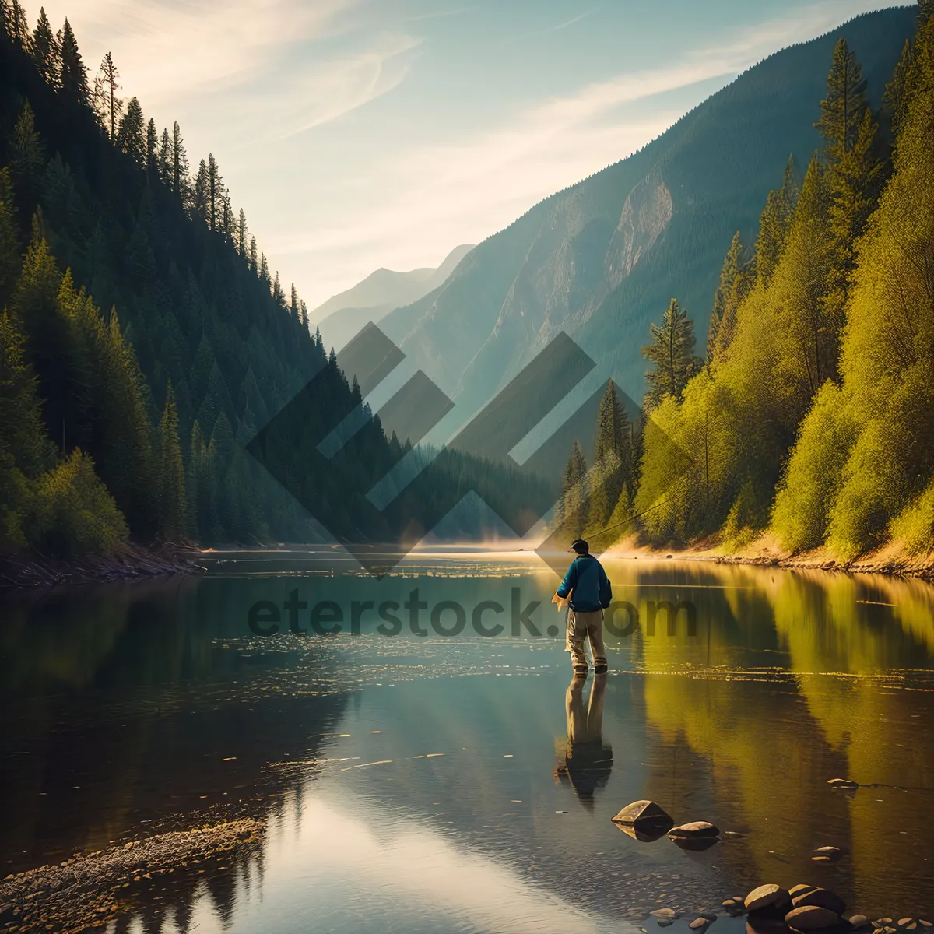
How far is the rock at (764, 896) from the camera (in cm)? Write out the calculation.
Endpoints: (744, 901), (789, 894)
Actual size ≈ 32.9 cm
Size in pixels = √((789 - 744)² + (901 - 894)²) = 46 px
Focal length ≈ 1000 px
Depth = focal length · actual size / size in pixels = 1000 · 32.9 / 46 = 715.2 cm
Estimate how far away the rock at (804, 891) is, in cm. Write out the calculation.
Endpoints: (790, 898), (815, 886)
Actual size ≈ 19.8 cm
Size in pixels = √((815 - 790)² + (898 - 886)²) = 28 px
Depth = focal length · actual size / size in pixels = 1000 · 19.8 / 28 = 707.1 cm
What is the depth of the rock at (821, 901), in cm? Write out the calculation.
Endpoints: (789, 894), (845, 904)
Actual size ≈ 40.0 cm
Size in pixels = √((845 - 789)² + (904 - 894)²) = 57 px
Depth = focal length · actual size / size in pixels = 1000 · 40.0 / 57 = 701.8 cm
